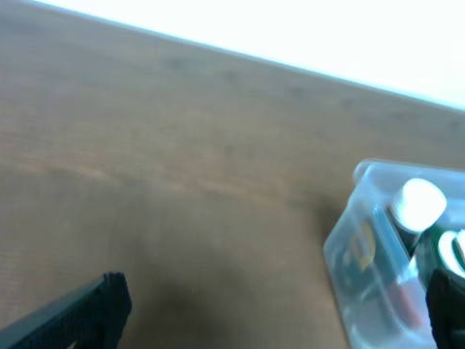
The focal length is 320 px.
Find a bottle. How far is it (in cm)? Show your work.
Position in the image: (418, 206)
Endpoints: (392, 200), (429, 226)
Apparent size = sqrt((429 - 392)**2 + (226 - 200)**2) = 45 px
Actual size ~ 2.9 cm
Depth = focal length * actual size / apparent size = 320 * 2.9 / 45 = 20.6 cm
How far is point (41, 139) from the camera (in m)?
0.30
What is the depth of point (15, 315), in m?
0.19
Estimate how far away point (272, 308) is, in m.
0.25
